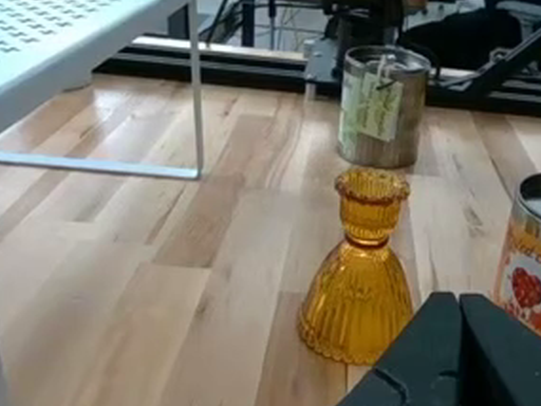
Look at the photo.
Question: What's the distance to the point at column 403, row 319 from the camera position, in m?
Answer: 0.332 meters

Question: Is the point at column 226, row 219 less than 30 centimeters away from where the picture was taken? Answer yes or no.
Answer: No

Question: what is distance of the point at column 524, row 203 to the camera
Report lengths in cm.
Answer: 29.9 centimeters

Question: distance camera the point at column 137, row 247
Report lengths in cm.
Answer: 43.1 centimeters

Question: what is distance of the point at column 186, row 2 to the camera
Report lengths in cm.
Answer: 43.1 centimeters

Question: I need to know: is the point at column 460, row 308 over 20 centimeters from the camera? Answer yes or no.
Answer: No

